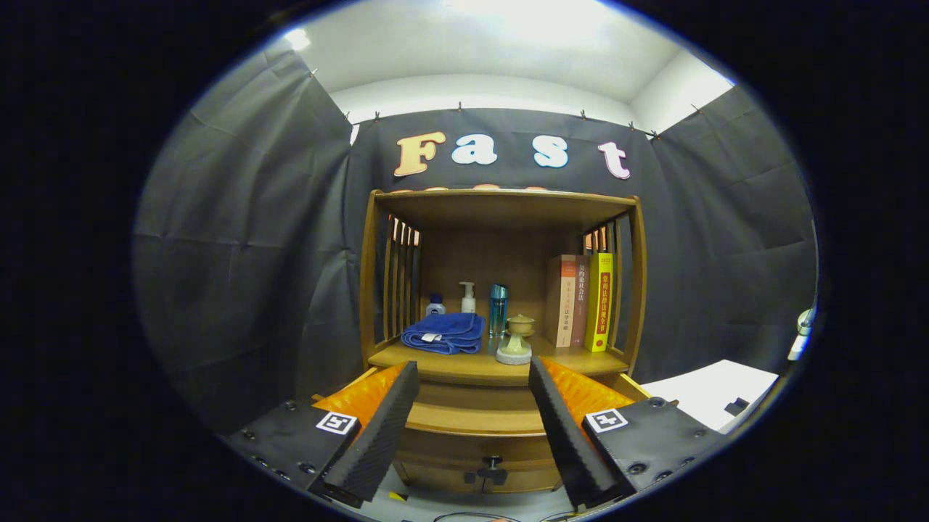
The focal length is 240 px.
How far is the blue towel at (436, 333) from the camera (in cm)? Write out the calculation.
True size ≈ 19.8 cm
Endpoints: (402, 333), (481, 333)
Size in pixels = 481 - 402 = 79 px
Depth = focal length · true size / size in pixels = 240 · 19.8 / 79 = 60.2 cm
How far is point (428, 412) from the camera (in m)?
0.408
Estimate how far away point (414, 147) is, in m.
1.246
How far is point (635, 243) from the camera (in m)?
0.418
